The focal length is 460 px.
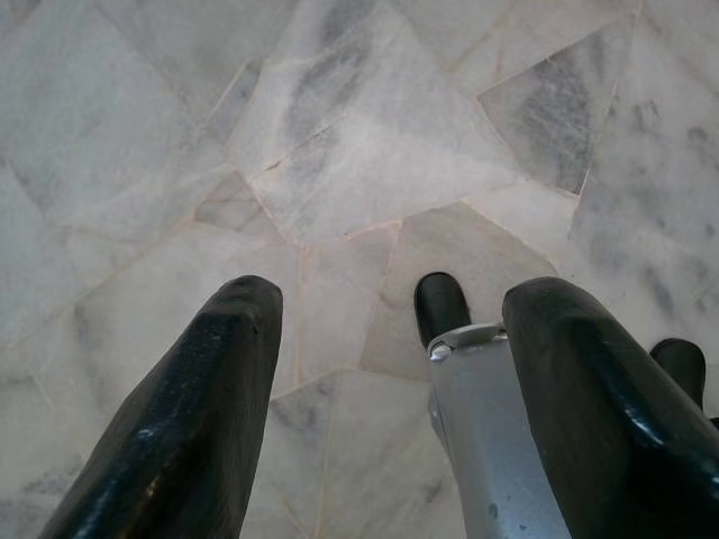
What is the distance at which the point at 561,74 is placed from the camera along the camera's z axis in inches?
24.18

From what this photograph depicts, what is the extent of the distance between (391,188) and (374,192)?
2.4cm

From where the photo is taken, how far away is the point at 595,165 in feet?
2.000

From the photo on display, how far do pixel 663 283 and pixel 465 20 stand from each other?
1.461 ft

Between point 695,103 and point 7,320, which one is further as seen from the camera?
point 7,320

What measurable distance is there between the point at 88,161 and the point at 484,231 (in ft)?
1.949

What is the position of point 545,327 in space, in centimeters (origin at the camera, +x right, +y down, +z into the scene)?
(3.2, 1.0, 8.0)

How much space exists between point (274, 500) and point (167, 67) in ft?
2.124

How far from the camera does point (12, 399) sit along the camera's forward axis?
2.278ft

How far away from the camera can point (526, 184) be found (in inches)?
24.27

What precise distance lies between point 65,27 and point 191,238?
384 millimetres

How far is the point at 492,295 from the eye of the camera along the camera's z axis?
61.9 centimetres

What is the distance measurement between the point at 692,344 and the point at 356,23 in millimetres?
627

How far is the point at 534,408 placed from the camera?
8.5 cm

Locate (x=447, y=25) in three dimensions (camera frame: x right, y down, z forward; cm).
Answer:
(11.7, -34.4, 62.7)

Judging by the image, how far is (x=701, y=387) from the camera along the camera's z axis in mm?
586

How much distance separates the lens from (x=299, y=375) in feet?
2.107

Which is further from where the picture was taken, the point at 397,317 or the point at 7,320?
the point at 7,320

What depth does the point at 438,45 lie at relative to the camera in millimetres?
627

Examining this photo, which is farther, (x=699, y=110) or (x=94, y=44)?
(x=94, y=44)

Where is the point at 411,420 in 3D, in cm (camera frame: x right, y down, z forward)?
(6.7, 20.3, 62.6)
